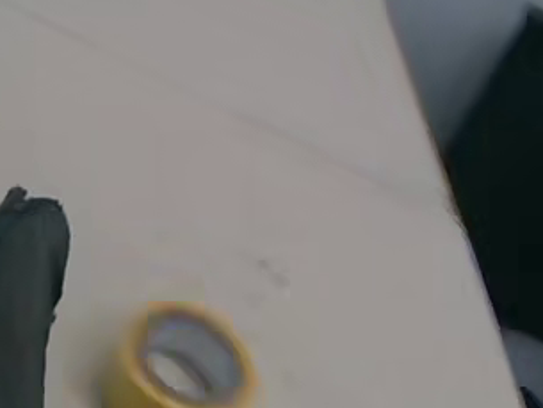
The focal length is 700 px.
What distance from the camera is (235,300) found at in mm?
259

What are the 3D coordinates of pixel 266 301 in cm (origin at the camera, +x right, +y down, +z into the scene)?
(-0.2, 3.8, 26.8)

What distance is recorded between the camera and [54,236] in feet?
0.309

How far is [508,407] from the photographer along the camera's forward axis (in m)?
0.300

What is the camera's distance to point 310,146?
0.404 m

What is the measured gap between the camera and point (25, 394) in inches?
3.25

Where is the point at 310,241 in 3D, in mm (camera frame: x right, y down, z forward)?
(18, 17, 322)

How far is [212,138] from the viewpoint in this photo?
35.5 cm

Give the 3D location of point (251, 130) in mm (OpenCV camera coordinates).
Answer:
(-11, -40, 383)

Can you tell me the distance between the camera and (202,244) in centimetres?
27.7

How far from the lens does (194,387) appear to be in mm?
206

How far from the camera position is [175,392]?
19.8 cm
